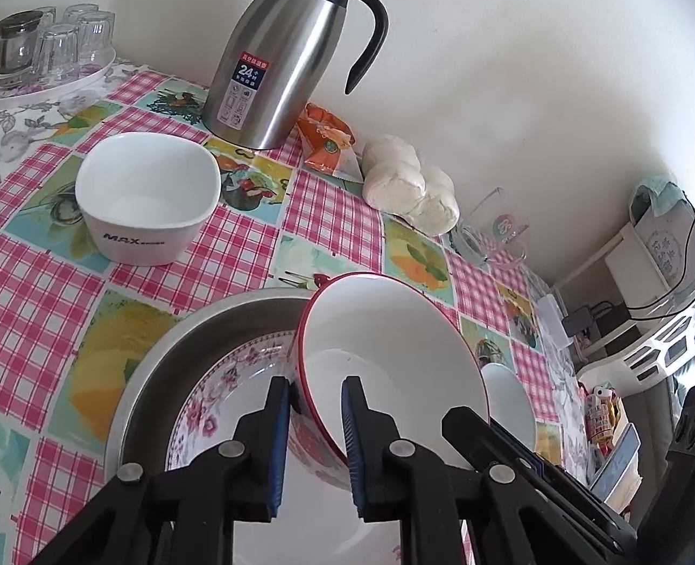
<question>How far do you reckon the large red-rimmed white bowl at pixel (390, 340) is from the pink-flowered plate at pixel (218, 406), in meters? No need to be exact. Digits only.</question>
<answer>0.10</answer>
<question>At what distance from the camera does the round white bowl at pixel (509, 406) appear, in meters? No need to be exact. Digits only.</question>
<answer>0.31</answer>
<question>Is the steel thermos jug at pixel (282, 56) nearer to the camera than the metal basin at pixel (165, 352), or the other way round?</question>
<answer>metal basin</answer>
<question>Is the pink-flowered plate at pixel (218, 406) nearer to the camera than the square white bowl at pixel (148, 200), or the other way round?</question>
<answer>pink-flowered plate</answer>
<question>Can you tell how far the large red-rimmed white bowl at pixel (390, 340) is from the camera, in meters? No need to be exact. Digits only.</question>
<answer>0.18</answer>
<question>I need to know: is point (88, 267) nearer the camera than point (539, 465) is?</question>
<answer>no</answer>
